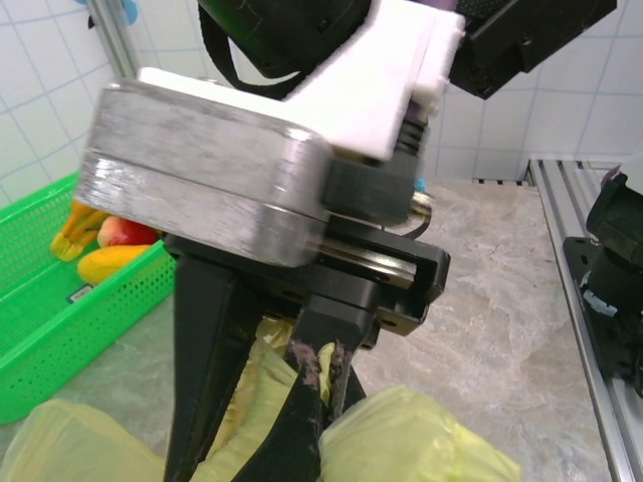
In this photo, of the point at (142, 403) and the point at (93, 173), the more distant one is the point at (142, 403).
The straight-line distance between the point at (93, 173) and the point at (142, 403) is 388 mm.
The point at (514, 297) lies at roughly 446 mm from the camera.
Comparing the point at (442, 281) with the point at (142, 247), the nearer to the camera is the point at (442, 281).
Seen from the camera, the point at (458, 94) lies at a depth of 631 mm.
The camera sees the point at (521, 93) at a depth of 607 mm.
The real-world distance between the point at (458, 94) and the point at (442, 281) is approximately 593 mm.
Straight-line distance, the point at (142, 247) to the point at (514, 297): 454 mm.
